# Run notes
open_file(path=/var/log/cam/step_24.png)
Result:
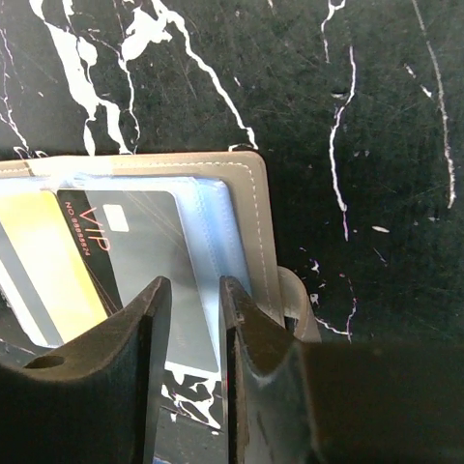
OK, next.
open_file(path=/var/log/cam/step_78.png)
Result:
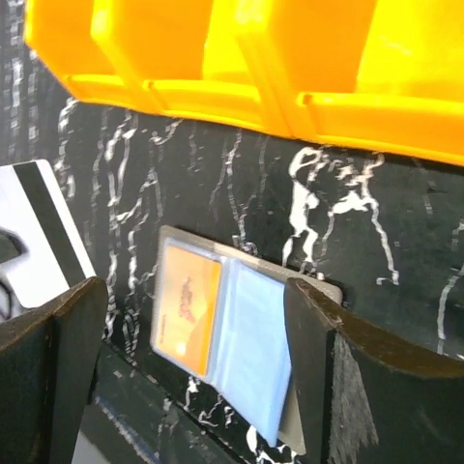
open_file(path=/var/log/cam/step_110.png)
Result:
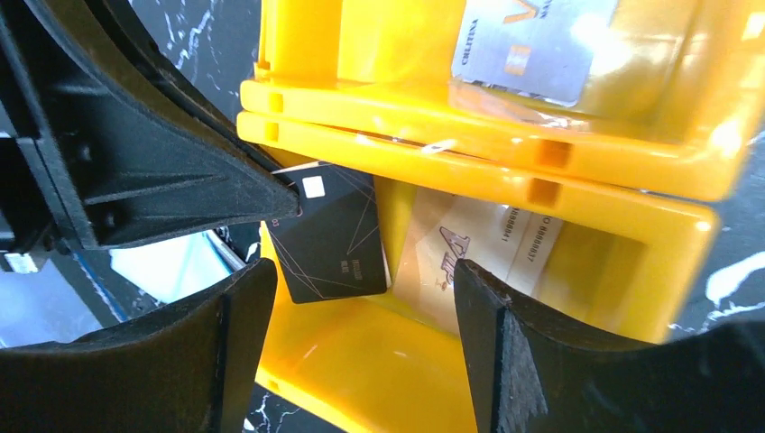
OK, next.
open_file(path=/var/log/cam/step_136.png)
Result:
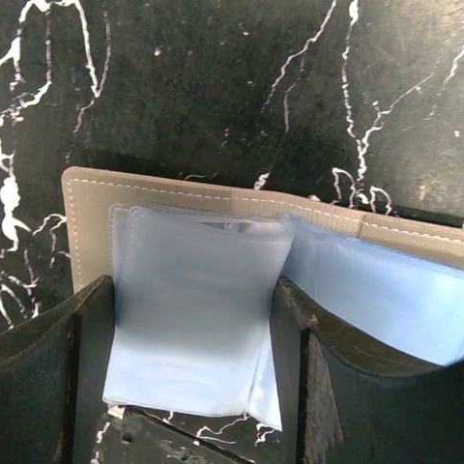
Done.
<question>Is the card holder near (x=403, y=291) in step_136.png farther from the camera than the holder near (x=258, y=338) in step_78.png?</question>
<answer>No.</answer>
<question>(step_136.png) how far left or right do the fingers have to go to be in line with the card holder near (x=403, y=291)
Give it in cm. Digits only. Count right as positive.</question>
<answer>6.8</answer>
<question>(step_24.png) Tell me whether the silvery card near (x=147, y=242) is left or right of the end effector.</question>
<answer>left</answer>
